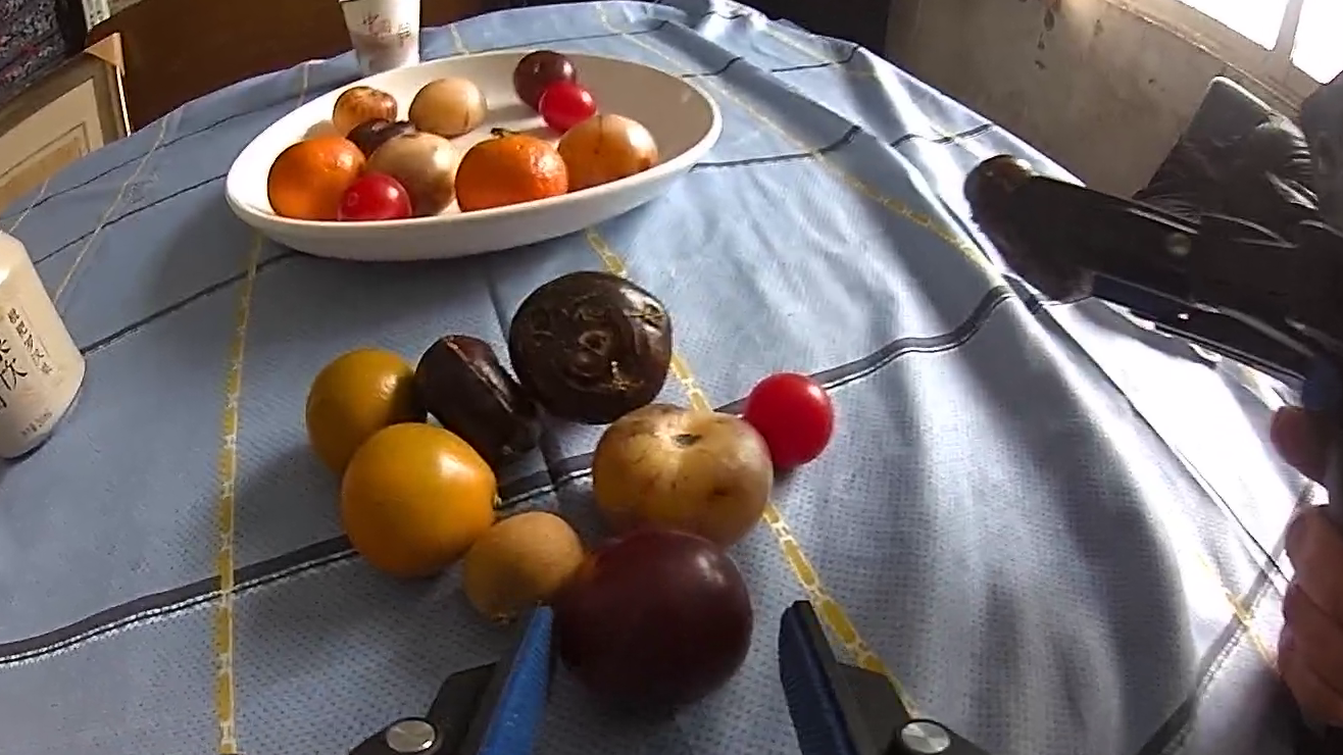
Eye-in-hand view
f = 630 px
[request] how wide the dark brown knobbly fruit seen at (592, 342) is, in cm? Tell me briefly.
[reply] About 4.2 centimetres.
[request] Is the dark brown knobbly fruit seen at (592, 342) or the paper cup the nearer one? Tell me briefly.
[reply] That would be the dark brown knobbly fruit.
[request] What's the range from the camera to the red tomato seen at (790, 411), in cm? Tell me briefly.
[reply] Maybe 17.2 centimetres.
